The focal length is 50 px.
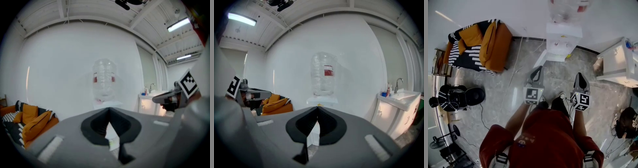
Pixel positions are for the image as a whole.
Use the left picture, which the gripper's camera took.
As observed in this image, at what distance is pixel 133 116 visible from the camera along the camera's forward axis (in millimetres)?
61

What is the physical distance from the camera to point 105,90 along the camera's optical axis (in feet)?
1.72

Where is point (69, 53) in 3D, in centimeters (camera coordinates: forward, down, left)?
(67.7, -52.7, 65.9)

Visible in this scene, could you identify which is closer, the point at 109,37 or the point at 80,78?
the point at 80,78

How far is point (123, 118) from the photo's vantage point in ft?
0.21

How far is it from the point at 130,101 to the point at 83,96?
94.2 cm

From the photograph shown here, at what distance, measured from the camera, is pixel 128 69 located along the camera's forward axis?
102.4 centimetres

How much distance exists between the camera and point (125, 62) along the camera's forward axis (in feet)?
3.32

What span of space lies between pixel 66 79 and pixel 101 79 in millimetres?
590

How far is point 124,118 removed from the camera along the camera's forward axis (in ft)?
0.20

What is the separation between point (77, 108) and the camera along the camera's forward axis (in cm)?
65.8

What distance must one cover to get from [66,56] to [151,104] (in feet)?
5.95

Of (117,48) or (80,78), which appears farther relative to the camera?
(117,48)

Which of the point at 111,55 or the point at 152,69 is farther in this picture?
the point at 152,69

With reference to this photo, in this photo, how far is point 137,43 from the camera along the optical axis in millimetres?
1371

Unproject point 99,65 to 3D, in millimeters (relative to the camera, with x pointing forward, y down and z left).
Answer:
(521, -193, 78)

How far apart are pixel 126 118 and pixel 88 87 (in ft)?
2.47
